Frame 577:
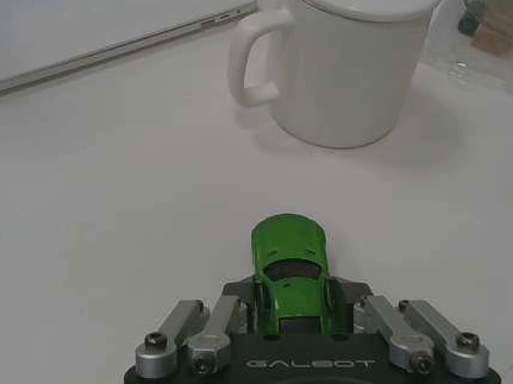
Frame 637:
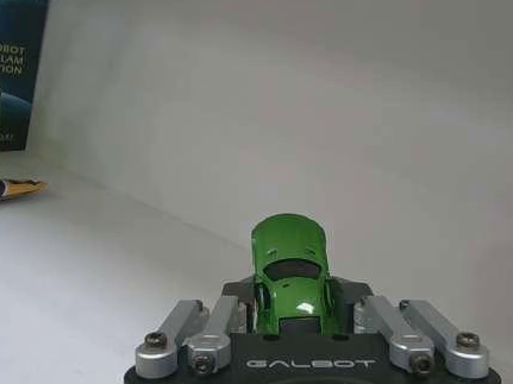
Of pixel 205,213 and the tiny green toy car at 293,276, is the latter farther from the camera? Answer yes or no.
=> no
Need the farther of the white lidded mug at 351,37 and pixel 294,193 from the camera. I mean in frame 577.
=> Pixel 294,193.
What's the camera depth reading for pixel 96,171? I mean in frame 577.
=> Maybe 27.0 centimetres.
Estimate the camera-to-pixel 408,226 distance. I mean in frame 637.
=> 36.0 centimetres.
